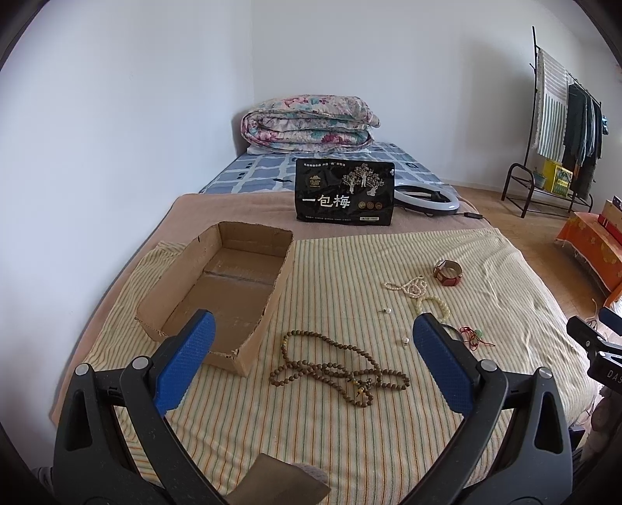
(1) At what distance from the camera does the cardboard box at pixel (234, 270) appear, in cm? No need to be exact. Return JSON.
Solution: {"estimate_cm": 41}
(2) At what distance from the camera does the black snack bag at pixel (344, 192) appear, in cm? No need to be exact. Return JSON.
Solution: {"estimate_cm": 55}
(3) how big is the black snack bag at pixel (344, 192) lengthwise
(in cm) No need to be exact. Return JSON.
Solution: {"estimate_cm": 23}
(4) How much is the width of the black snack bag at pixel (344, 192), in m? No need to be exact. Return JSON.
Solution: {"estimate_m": 0.15}
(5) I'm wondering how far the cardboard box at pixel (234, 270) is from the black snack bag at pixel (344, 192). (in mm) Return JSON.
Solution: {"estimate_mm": 307}
